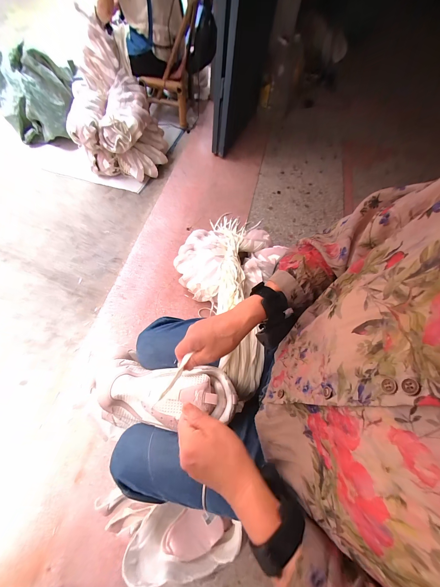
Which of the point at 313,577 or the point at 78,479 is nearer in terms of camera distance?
the point at 313,577

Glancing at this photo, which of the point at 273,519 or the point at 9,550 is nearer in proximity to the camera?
the point at 273,519

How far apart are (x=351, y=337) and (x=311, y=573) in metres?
0.21

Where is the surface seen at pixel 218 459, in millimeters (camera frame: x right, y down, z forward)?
(-2, 180, 243)

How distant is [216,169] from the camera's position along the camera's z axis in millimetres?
1399

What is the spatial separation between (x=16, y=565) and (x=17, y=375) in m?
0.53

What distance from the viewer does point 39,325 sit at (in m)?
0.91

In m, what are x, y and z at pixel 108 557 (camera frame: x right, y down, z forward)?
(-0.303, 0.719, 0.609)

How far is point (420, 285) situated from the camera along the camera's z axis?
16.9 centimetres

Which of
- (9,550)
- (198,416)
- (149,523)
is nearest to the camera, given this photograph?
(198,416)

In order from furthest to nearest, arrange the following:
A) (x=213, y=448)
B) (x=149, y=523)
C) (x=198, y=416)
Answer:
(x=149, y=523) > (x=198, y=416) > (x=213, y=448)

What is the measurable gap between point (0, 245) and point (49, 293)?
0.44 meters

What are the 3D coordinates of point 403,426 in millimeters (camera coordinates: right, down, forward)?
(128, 93, 156)

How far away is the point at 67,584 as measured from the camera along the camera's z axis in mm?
586

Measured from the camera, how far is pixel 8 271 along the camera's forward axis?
1027 millimetres

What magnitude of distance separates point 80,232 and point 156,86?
1088 millimetres

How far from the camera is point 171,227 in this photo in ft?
3.83

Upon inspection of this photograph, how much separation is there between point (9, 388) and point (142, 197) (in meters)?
1.06

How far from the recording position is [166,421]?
1.173ft

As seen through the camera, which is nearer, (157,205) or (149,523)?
(149,523)

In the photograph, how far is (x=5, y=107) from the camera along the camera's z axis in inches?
51.67

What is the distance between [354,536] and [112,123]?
1487 mm

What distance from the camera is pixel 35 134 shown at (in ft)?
4.54
